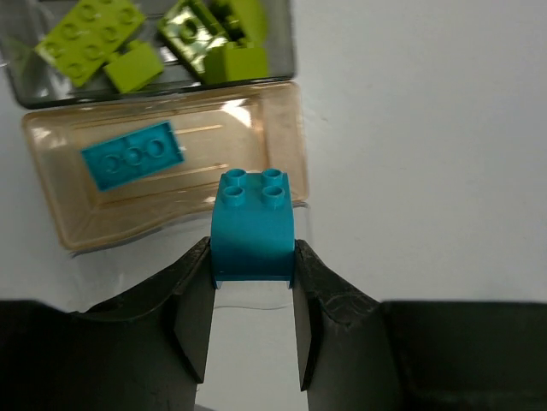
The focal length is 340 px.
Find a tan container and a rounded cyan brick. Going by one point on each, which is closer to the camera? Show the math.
Tan container: pixel (286, 116), depth: about 23.3 cm
Rounded cyan brick: pixel (252, 227), depth: about 12.8 cm
Comparison: 12.8 < 23.3
Closer to the camera: rounded cyan brick
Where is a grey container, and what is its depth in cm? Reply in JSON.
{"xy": [288, 51], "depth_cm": 21.1}
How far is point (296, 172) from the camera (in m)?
0.239
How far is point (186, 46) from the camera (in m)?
0.228
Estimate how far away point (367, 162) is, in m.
0.324
